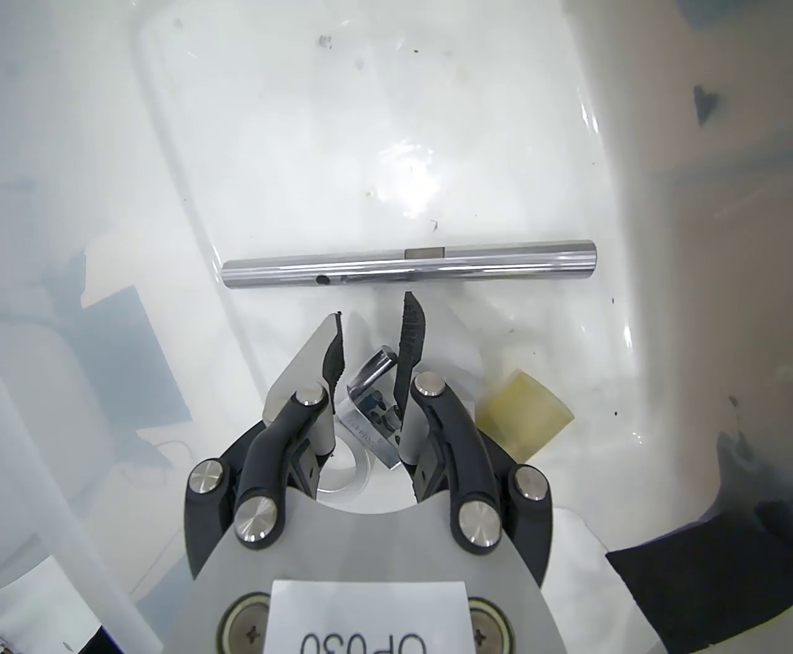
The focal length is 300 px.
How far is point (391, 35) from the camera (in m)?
0.12
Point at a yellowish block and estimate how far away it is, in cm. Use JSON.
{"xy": [525, 413], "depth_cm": 12.8}
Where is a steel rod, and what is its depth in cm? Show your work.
Pixel: (407, 263)
Edge pixels: (221, 270), (597, 258)
Span in pixels = sqrt((597 - 221)^2 + (270 - 258)^2) = 376 px
Real span ≈ 17.3 cm
Distance = focal length * real span / span in pixels = 300 * 17.3 / 376 = 13.8 cm
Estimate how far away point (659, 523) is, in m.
0.14
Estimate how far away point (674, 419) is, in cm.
11.9
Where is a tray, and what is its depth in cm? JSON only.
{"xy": [372, 122], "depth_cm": 12.7}
